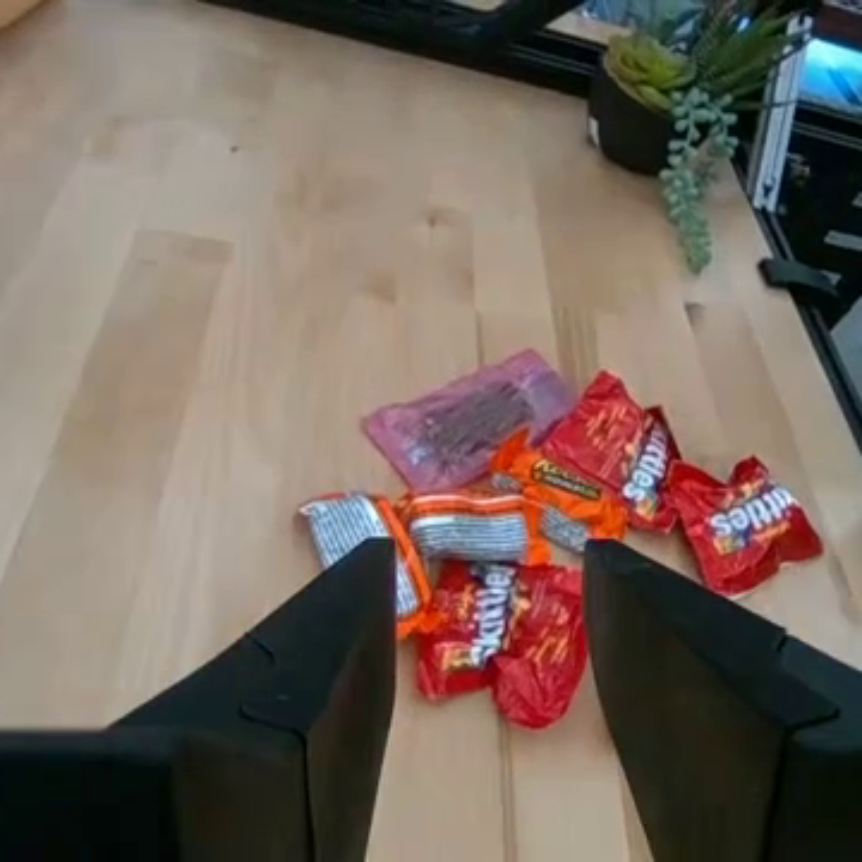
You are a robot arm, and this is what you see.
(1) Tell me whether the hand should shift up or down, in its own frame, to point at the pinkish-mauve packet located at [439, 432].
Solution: down
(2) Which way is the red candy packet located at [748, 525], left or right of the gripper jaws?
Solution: right
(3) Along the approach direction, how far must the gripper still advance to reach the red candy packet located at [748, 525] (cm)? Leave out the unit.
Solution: 23.6
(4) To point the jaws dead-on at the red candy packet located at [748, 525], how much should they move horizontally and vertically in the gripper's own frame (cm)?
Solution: right 13.9, down 10.8
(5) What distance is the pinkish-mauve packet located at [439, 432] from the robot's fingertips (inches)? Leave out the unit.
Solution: 10.5
